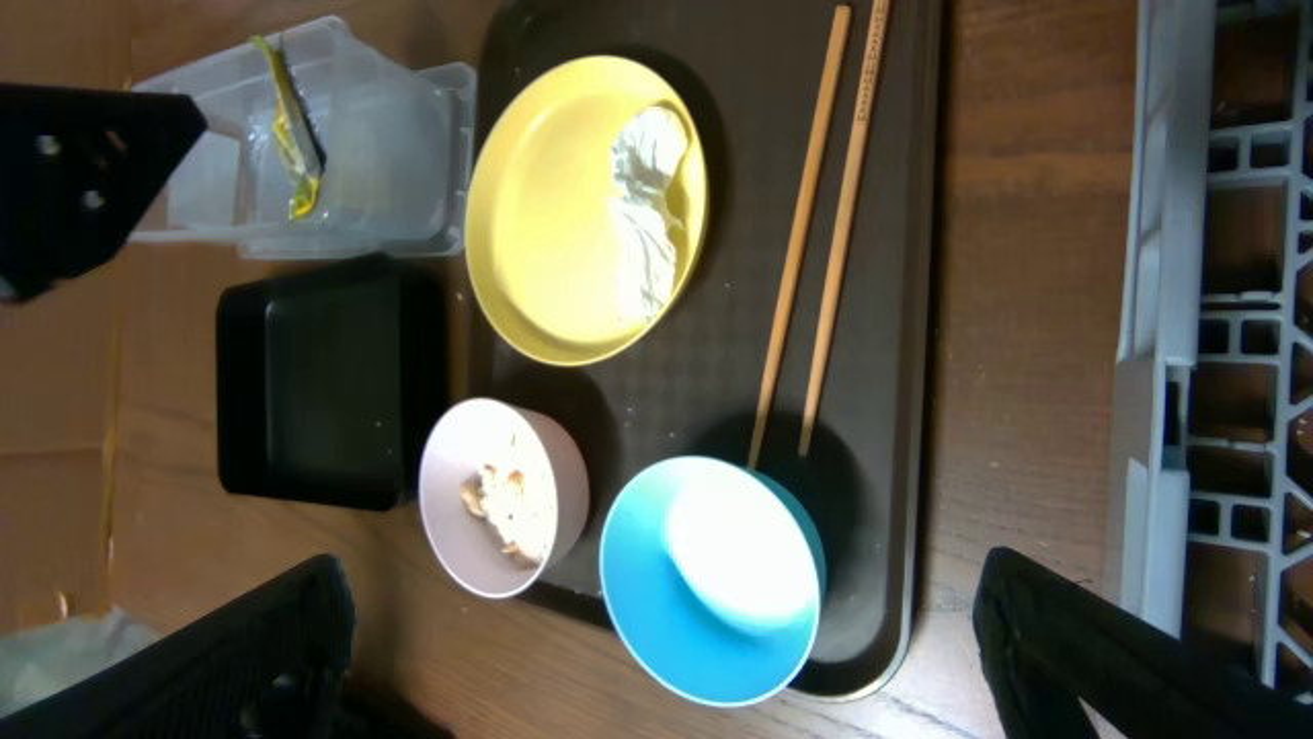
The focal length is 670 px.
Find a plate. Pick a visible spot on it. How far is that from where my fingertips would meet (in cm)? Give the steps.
Where the fingertips would meet: pixel (649, 611), depth ≈ 9.5 cm
Plate: pixel (540, 232), depth ≈ 43.4 cm
Ahead = object depth - fingertip depth = 43.4 - 9.5 = 33.9 cm
Right of the fingertips ≈ -7.1 cm
Down from the fingertips ≈ -12.2 cm
Straight-line distance = sqrt(ahead^2 + right^2 + down^2) = sqrt(33.9^2 + (-7.1)^2 + (-12.2)^2) = 36.7 cm
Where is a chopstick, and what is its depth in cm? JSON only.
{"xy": [823, 113], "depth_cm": 33.1}
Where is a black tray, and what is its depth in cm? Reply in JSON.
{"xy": [659, 403], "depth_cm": 38.6}
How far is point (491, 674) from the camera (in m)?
0.461
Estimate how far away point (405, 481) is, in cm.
46.3
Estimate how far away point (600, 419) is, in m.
0.410
